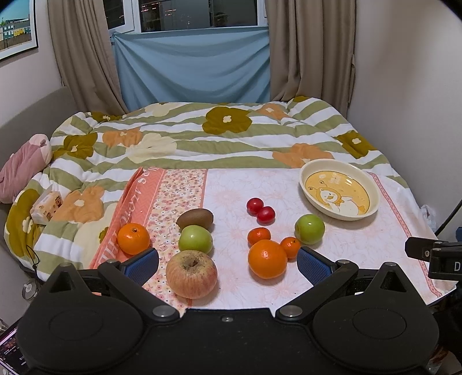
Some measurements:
Comparing how far the small packet and the red-yellow apple are from the camera, the nearer is the red-yellow apple.
Checking the kiwi against the cream bowl, the one with less depth is the kiwi.
The real width of the red-yellow apple is roughly 6.9 cm.
